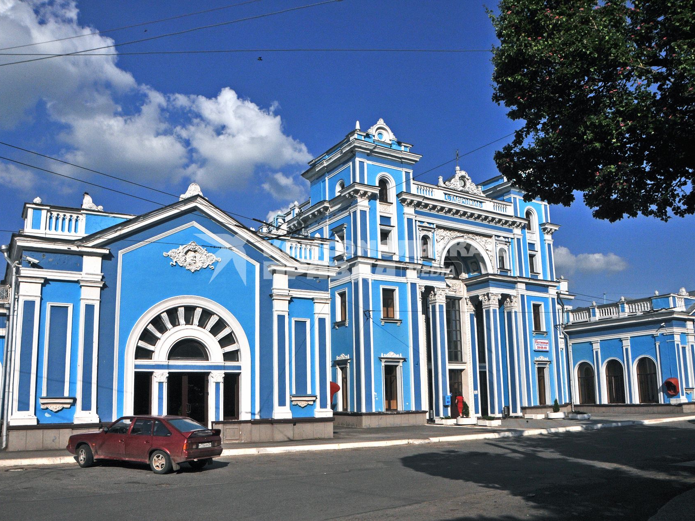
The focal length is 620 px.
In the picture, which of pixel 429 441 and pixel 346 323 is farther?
pixel 346 323

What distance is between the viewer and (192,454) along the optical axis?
13.9 meters

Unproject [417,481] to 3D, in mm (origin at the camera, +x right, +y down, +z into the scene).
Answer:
(1381, 4346, 12280)

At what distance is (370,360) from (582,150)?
21.8m

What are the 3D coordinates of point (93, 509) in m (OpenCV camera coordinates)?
(-3.95, 3.87, 9.70)

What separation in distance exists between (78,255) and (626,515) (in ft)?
57.3

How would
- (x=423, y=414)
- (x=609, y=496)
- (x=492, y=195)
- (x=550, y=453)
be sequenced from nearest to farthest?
(x=609, y=496) → (x=550, y=453) → (x=423, y=414) → (x=492, y=195)

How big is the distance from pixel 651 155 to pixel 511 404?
28248 millimetres

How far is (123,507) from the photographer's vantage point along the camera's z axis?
983 centimetres

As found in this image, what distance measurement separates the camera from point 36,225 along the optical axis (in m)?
19.9

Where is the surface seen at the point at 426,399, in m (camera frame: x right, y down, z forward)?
(4.08, 7.15, 32.18)

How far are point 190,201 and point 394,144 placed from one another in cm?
1525

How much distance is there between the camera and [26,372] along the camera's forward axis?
1883cm

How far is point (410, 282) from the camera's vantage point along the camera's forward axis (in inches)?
1294

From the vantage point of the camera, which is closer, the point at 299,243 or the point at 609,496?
the point at 609,496

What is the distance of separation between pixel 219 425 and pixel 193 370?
2293 millimetres

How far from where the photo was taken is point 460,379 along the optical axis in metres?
36.1

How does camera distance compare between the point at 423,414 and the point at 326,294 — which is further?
the point at 423,414

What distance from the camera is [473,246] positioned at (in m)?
36.7

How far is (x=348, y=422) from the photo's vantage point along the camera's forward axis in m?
30.6

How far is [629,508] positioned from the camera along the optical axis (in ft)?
30.9

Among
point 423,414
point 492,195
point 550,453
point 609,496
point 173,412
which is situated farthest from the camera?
point 492,195

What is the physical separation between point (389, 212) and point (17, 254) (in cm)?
1847
